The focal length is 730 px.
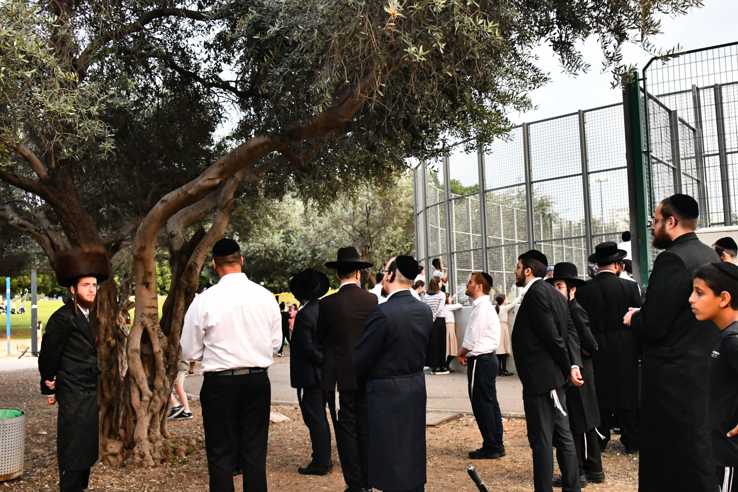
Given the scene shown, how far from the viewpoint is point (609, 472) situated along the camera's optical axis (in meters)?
6.89

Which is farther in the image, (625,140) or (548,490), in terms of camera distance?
(625,140)

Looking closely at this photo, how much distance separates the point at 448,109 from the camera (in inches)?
293

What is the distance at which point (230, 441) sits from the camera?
17.5 feet

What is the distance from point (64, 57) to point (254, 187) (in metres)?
4.06

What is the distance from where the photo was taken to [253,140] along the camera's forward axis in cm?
735

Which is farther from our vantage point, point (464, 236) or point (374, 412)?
point (464, 236)

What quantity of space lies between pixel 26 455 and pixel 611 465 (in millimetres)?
6358

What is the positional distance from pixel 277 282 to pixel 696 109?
38.9m

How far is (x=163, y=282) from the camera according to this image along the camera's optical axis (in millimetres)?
50949

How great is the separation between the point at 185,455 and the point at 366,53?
4688 mm

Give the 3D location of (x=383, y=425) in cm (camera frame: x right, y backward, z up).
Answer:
(10, -486, -119)

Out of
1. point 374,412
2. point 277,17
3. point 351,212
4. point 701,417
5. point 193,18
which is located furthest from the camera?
point 351,212

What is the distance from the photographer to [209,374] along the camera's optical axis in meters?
5.39

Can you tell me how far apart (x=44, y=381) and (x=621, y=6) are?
5.98 meters

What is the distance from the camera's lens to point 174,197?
7.39 meters

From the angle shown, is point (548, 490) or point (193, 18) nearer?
point (548, 490)

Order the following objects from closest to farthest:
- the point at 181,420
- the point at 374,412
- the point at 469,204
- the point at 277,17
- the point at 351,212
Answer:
the point at 374,412, the point at 277,17, the point at 181,420, the point at 469,204, the point at 351,212

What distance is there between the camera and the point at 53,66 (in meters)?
5.98

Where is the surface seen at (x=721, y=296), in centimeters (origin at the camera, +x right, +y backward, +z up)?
(170, -345, -24)

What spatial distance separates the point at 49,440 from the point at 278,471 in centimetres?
357

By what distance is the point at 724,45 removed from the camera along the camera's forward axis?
7.96 metres

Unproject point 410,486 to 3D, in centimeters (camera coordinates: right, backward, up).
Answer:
(27, -479, -156)
